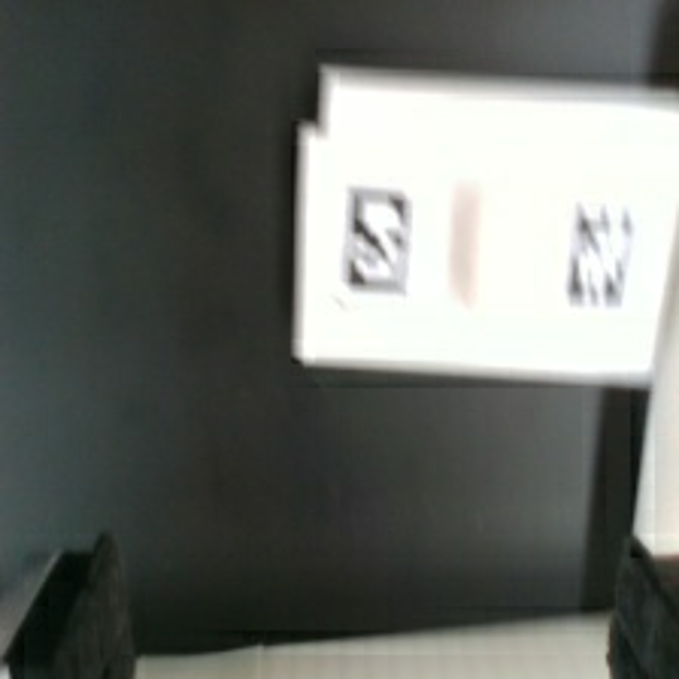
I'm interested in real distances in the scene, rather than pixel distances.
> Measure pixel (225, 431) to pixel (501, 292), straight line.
about 10.3 centimetres
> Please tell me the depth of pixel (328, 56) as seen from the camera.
about 15.6 centimetres
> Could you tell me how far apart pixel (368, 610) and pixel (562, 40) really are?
about 14.0 centimetres
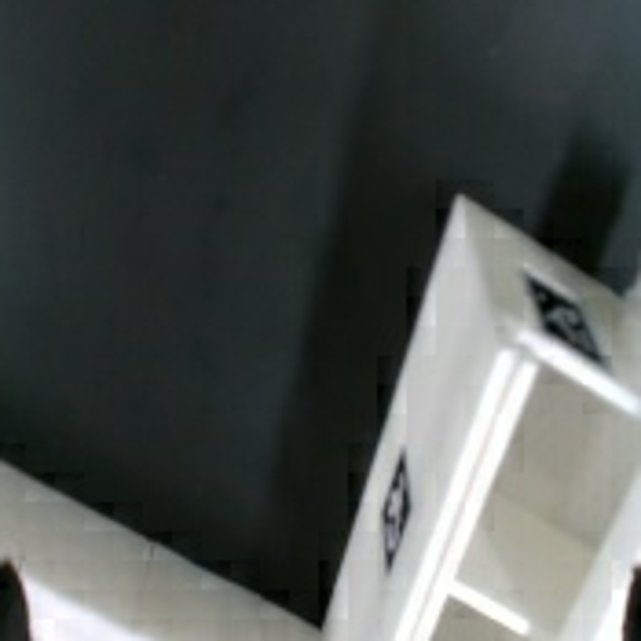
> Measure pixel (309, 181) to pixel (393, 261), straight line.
about 3.6 centimetres
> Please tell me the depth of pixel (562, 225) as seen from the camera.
about 21.2 centimetres
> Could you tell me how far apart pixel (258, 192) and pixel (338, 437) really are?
about 6.9 centimetres
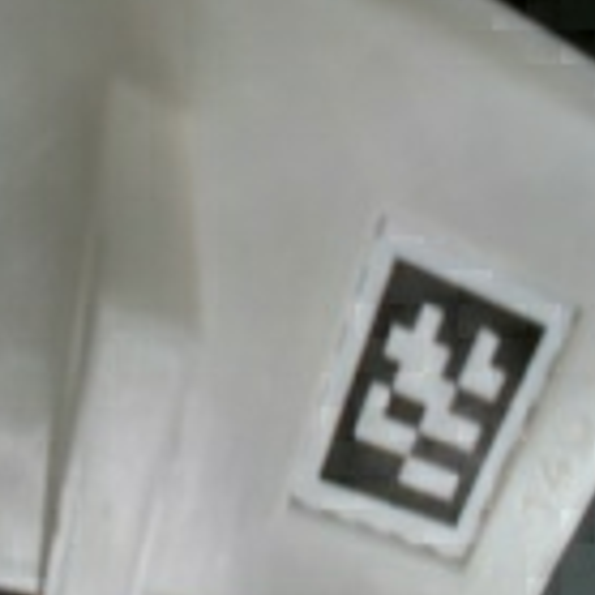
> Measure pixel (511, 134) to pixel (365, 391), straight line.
about 2.2 centimetres
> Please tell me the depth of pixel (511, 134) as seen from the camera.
about 6.8 centimetres
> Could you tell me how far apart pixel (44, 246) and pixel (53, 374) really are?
about 0.9 centimetres
